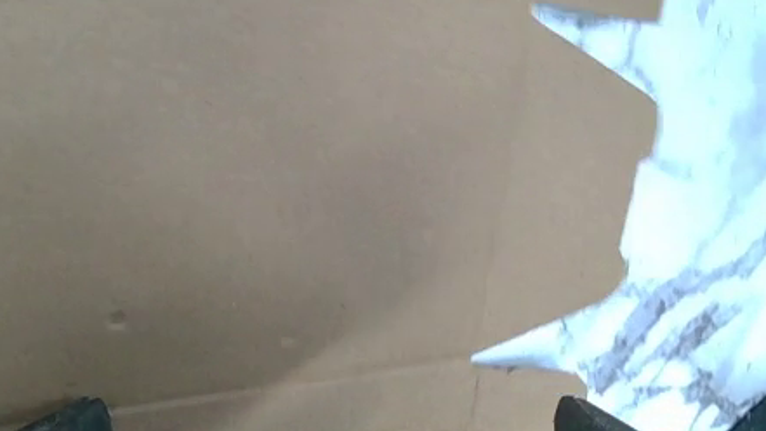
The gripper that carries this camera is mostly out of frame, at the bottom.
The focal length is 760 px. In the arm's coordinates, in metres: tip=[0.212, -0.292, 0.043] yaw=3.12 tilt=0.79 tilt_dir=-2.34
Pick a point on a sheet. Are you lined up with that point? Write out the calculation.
Sheet: pixel (56, 188)
Spot straight below the gripper: (260, 367)
Error right in the image ≈ -0.040 m
Error up in the image ≈ 0.044 m
Image right, in the arm's axes = (cos(yaw), sin(yaw)) = (cos(3.12), sin(3.12)) = (-1.000, 0.022)
Image up, in the arm's axes = (-sin(yaw), cos(yaw)) = (-0.022, -1.000)
Move = error right * image right + error up * image up = -0.040 * (-1.000, 0.022) + 0.044 * (-0.022, -1.000) = (0.039, -0.045) m
New position = tip + move = (0.212, -0.292) + (0.039, -0.045) = (0.251, -0.337) m
Length of the move = sqrt(0.039^2 + (-0.045)^2) = 0.060 m
Lined up (within 0.02 m)? 0.060 >= 0.02, so no
